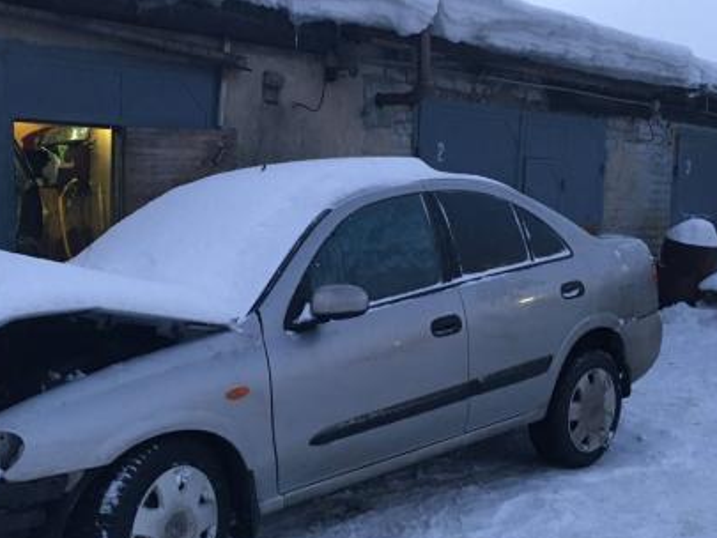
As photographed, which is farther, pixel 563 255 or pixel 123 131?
pixel 123 131

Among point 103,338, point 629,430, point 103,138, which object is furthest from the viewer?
point 103,138

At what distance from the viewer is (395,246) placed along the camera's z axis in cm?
444

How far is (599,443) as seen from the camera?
17.6ft

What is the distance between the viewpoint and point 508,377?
4760mm

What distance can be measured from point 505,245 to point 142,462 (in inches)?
93.4

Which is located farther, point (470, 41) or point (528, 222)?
point (470, 41)

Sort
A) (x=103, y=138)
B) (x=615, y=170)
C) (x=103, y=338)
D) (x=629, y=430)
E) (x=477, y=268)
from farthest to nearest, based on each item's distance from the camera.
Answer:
(x=615, y=170) → (x=103, y=138) → (x=629, y=430) → (x=477, y=268) → (x=103, y=338)

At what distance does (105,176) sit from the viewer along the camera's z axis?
7.30m

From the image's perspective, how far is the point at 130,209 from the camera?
695 cm

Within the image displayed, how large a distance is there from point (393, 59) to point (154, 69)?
268cm

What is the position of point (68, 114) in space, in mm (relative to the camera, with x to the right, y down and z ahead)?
(-2011, -1074, 6439)

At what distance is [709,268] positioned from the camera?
1180 cm

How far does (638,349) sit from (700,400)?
63.5 inches

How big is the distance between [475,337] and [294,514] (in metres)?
1.23

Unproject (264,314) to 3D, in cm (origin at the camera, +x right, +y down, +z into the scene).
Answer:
(-38, 18, 383)

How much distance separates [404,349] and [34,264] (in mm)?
1637

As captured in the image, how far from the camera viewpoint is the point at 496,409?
4737 mm

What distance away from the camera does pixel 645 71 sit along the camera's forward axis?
435 inches

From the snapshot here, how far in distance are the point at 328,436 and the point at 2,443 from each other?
1363 mm

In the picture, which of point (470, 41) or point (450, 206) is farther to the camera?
point (470, 41)

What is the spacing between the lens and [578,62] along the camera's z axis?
10076 millimetres

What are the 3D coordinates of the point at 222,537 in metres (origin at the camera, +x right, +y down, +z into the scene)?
(-0.53, 1.04, 3.63)
